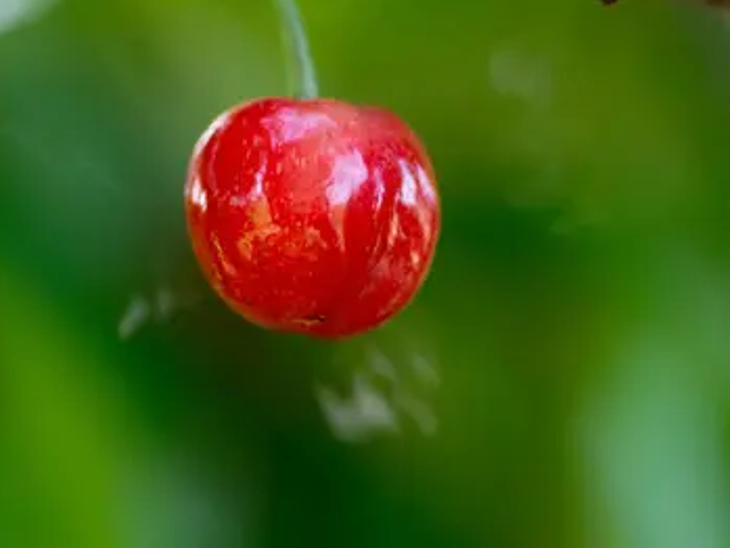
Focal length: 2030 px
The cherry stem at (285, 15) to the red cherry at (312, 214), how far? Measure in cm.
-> 1.9 cm
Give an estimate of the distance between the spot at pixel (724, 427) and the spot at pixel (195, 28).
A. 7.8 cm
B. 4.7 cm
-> A
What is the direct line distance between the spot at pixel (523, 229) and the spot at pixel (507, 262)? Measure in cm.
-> 0.5 cm
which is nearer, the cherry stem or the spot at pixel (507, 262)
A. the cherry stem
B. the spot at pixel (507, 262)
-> A
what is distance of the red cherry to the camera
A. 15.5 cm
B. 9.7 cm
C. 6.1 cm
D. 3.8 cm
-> A
